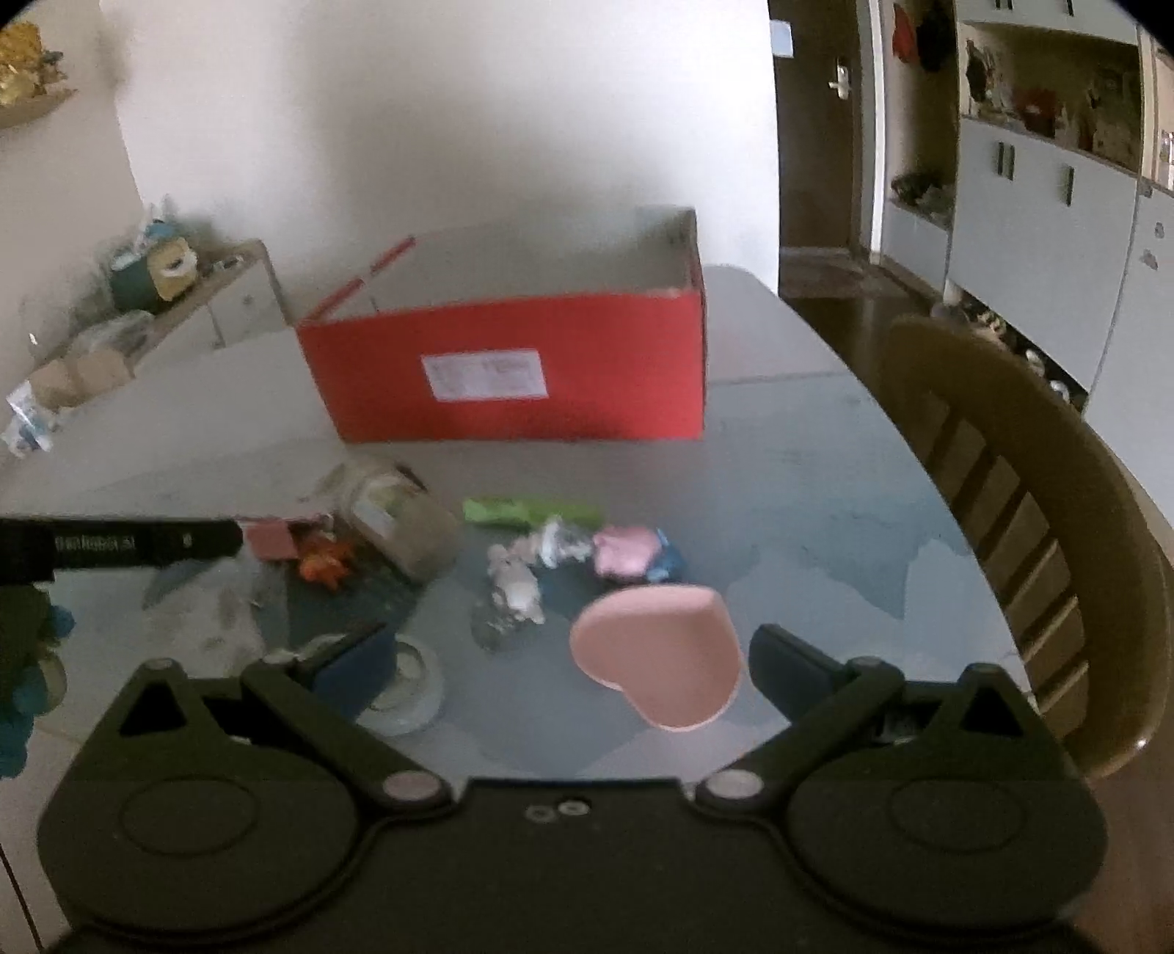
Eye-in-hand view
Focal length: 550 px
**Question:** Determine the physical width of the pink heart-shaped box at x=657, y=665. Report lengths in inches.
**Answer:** 2.4

